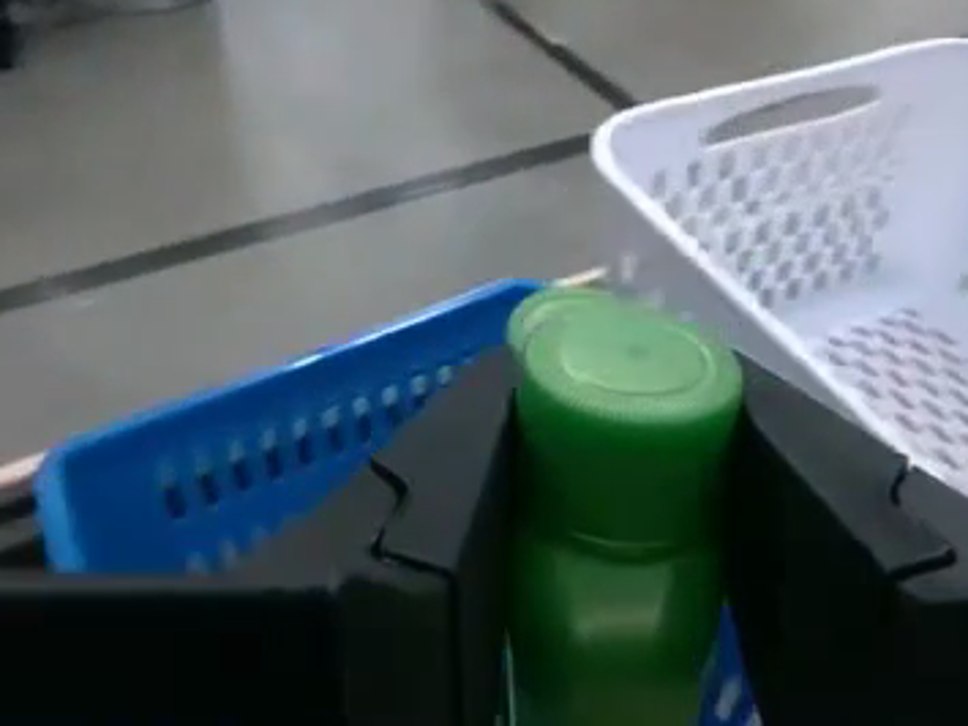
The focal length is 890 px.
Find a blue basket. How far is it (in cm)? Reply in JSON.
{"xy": [170, 489], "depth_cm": 18.0}
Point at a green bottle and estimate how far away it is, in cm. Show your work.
Location: (628, 391)
Edge pixels: (522, 514), (715, 514)
Apparent size = 715 - 522 = 193 px
Real size ≈ 1.9 cm
Depth = focal length * real size / apparent size = 890 * 1.9 / 193 = 8.8 cm
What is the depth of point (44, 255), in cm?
172.8
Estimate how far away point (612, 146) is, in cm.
20.9
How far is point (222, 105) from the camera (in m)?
2.231
